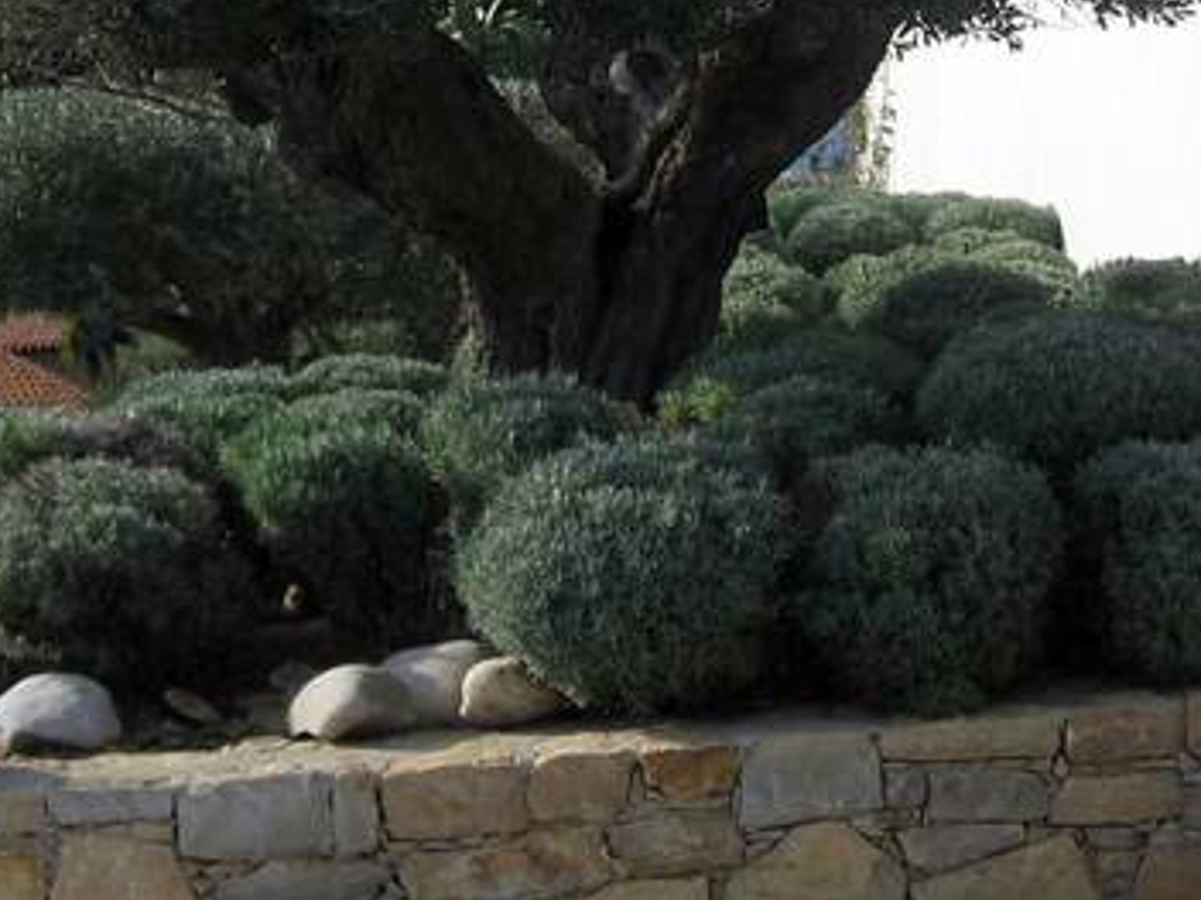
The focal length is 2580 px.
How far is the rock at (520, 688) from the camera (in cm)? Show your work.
Opposite edges: (456, 703), (571, 703)
Actual size ≈ 30.1 cm
Size in pixels = 571 - 456 = 115 px
Distance = focal length · actual size / size in pixels = 2580 · 30.1 / 115 = 675.3 cm
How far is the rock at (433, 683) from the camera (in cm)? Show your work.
Opposite edges: (381, 665), (477, 664)
Actual size ≈ 25.6 cm
Size in pixels = √((477 - 381)² + (665 - 664)²) = 96 px
Distance = focal length · actual size / size in pixels = 2580 · 25.6 / 96 = 688.0 cm
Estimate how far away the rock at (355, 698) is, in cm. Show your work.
Opposite edges: (286, 711), (419, 697)
Actual size ≈ 34.8 cm
Size in pixels = √((419 - 286)² + (711 - 697)²) = 134 px
Distance = focal length · actual size / size in pixels = 2580 · 34.8 / 134 = 670.0 cm
